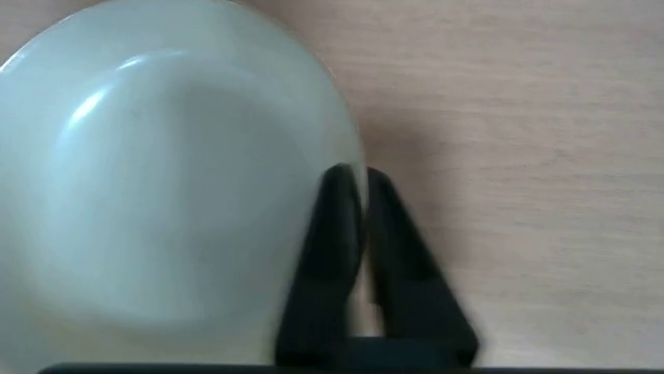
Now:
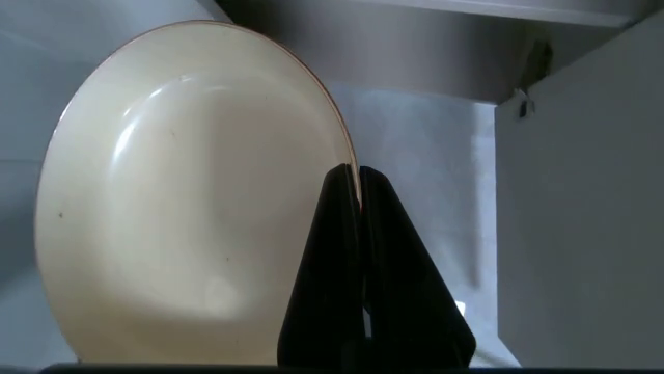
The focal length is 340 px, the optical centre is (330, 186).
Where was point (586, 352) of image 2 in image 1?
out of view
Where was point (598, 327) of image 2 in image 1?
out of view
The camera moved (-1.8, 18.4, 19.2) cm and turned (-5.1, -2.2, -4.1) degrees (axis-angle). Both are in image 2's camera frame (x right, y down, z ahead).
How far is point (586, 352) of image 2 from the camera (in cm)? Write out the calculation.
In image 1: out of view, so can't triangulate
Estimated depth ≈ 35.9 cm
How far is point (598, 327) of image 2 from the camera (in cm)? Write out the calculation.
In image 1: out of view, so can't triangulate
Estimated depth ≈ 33.9 cm
